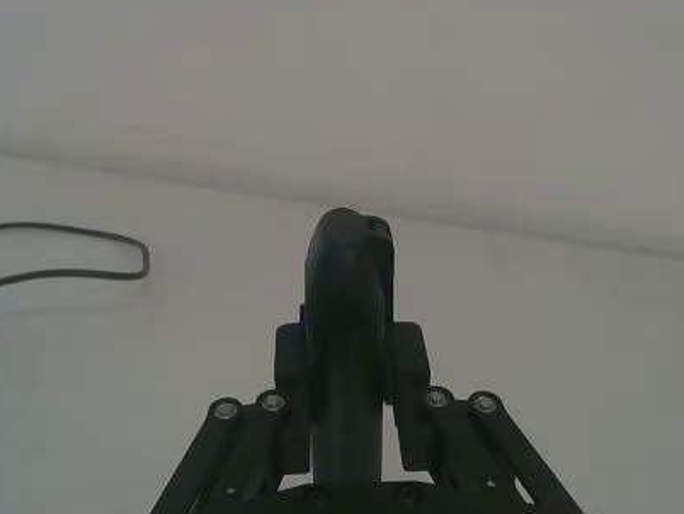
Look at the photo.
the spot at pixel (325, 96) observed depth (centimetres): 57
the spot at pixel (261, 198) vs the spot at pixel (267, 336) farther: spot at pixel (261, 198)
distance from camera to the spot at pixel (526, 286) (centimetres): 50
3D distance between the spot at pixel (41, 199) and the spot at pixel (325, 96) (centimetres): 28
